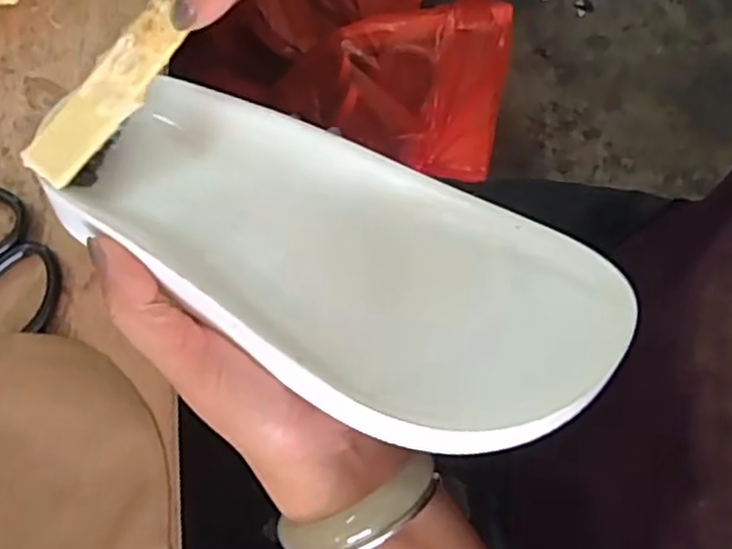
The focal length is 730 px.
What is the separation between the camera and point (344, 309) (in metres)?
0.264

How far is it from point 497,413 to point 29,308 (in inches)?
10.24

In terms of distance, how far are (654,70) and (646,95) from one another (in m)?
0.047

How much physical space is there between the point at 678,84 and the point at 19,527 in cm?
112.4

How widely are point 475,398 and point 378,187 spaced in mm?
88

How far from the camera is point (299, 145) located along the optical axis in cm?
28.3

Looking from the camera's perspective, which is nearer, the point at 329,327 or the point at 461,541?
the point at 329,327

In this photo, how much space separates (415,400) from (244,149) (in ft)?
0.397

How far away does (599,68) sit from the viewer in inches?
46.04

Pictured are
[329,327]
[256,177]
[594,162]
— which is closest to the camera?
[329,327]

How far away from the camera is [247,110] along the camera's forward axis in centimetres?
28.9

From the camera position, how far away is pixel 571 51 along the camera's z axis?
117.1cm

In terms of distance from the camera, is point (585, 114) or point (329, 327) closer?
point (329, 327)

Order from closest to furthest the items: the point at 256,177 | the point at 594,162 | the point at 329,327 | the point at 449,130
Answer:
1. the point at 329,327
2. the point at 256,177
3. the point at 449,130
4. the point at 594,162

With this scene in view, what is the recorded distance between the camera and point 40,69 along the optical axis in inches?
15.78

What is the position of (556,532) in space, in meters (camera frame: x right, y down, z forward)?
(0.108, 0.146, 0.421)

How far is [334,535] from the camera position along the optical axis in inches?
11.04

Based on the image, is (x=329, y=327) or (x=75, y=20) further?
(x=75, y=20)

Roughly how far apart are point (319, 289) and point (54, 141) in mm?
114

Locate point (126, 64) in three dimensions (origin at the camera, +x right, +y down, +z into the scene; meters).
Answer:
(-0.089, -0.078, 0.266)

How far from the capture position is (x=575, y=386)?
0.242 meters

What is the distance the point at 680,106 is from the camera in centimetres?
115.2

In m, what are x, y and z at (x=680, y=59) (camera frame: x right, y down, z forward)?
(0.500, -0.342, 1.173)
